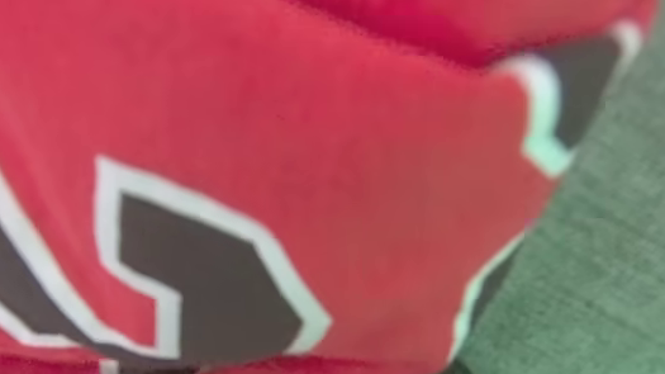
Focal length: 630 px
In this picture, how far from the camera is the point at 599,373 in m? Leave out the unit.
0.078
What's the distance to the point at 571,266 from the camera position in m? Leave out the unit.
0.077
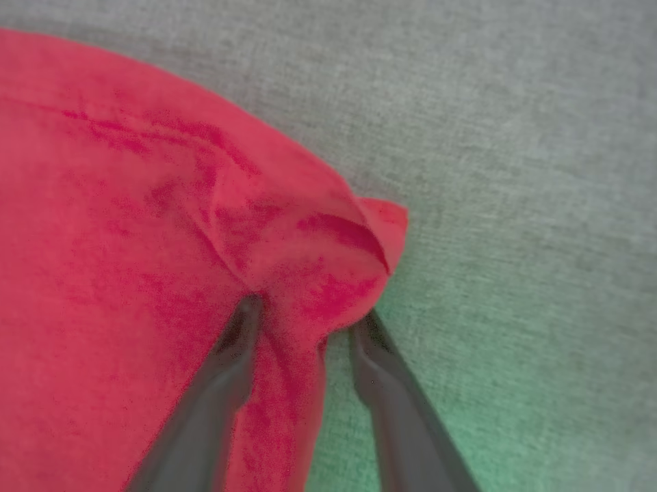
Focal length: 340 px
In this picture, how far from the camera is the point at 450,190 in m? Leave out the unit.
0.091
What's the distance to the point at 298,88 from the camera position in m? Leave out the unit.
0.086
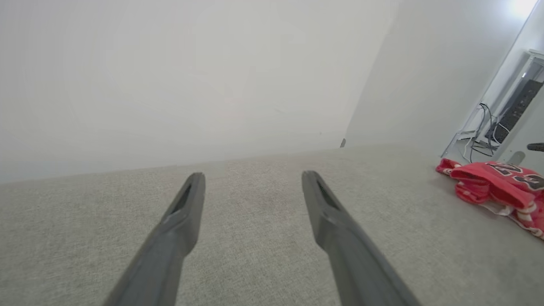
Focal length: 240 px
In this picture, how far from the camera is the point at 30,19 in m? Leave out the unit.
0.250
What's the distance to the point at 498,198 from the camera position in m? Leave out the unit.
0.352
